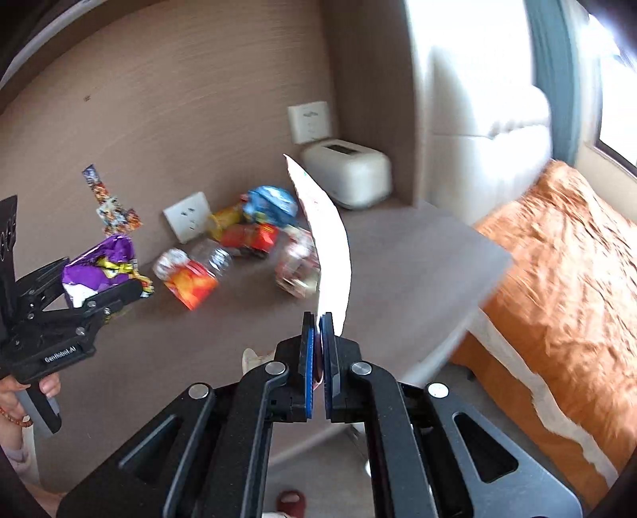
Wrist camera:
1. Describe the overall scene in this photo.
A black gripper is held over a grey-brown desktop scattered with colourful wrappers, next to a bed with a shiny orange cover and a white padded headboard. A second black gripper, with a hand near it, holds a purple wrapper on the left. There are wall sockets behind the desk and a window with a teal curtain at the upper right.
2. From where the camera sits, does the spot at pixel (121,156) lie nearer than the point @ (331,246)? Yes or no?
no
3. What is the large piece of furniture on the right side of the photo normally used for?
Sleeping or resting
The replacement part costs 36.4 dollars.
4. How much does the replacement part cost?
36.4 dollars
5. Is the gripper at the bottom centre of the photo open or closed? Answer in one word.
Closed
